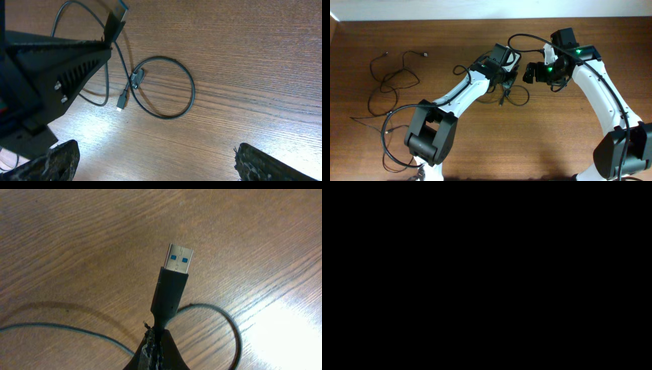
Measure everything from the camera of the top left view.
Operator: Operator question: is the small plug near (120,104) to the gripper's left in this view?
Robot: Yep.
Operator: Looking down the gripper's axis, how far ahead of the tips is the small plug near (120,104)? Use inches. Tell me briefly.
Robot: Close to 6.8 in.
